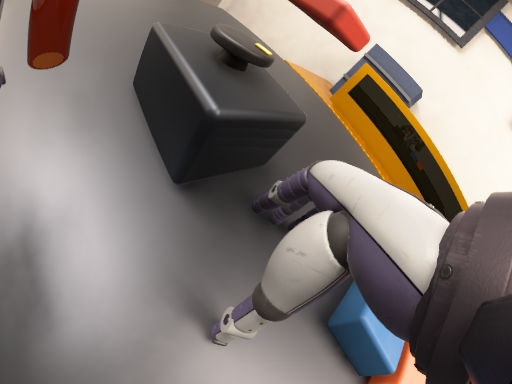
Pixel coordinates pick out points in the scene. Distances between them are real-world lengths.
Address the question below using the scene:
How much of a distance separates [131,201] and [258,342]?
154 mm

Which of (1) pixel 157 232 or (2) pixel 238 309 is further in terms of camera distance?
(1) pixel 157 232

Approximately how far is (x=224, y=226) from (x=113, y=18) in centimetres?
48.2

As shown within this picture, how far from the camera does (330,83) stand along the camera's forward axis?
189.6 centimetres

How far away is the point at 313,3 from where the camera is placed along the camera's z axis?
95 millimetres

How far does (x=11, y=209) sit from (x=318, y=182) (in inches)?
8.40

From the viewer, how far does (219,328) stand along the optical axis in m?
0.123

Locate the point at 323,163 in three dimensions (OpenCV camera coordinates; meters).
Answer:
(0.039, -0.016, 0.121)

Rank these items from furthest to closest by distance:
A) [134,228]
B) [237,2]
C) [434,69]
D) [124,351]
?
[237,2] → [434,69] → [134,228] → [124,351]

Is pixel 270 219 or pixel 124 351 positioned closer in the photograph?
pixel 124 351

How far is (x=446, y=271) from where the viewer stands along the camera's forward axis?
0.034 metres

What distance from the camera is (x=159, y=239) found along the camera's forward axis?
153mm

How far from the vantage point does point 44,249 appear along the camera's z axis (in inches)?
3.70

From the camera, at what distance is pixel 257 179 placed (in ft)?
0.841

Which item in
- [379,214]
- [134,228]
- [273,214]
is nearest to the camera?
[379,214]

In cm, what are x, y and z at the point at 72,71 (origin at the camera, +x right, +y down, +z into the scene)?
(-22.8, -15.0, 17.1)

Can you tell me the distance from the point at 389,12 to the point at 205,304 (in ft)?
8.093

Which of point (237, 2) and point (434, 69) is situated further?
point (237, 2)

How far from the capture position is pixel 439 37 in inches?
41.65

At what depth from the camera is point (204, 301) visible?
0.147m

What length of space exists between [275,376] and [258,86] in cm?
25.8

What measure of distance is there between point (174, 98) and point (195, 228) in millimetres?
108

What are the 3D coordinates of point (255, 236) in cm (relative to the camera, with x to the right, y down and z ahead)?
(0.0, 4.3, 20.9)
